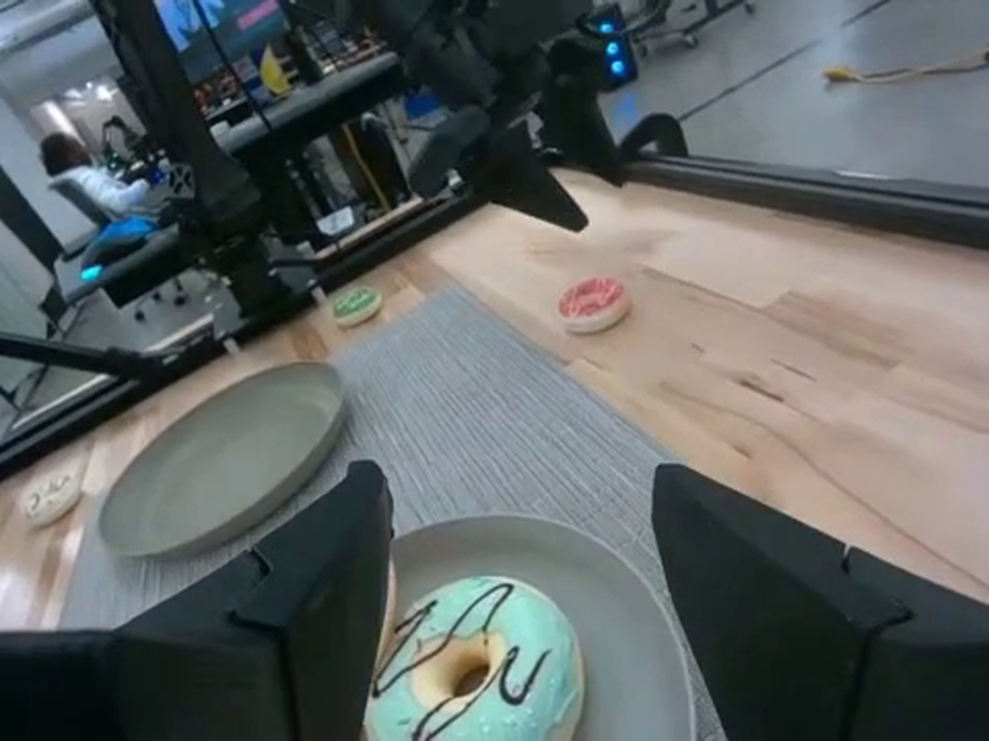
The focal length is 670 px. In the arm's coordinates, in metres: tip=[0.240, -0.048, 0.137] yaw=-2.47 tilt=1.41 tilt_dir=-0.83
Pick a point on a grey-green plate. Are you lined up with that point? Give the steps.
Grey-green plate: pixel (235, 455)
Spot straight below the gripper: below the picture
Error right in the picture ≈ -0.250 m
Error up in the picture ≈ 0.310 m
Picture right, in the arm's axes = (cos(yaw), sin(yaw)) = (cos(-2.47), sin(-2.47)) = (-0.783, -0.622)
Picture up, in the arm's axes = (-sin(yaw), cos(yaw)) = (0.622, -0.783)
Move = error right × picture right + error up × picture up = -0.250 × (-0.783, -0.622) + 0.310 × (0.622, -0.783) = (0.389, -0.087) m
Goal = tip + move = (0.240, -0.048) + (0.389, -0.087) = (0.629, -0.135) m
Distance to move = √(0.389² + (-0.087)²) = 0.399 m
Lined up (within 0.02 m)? 0.399 ≥ 0.02, so no
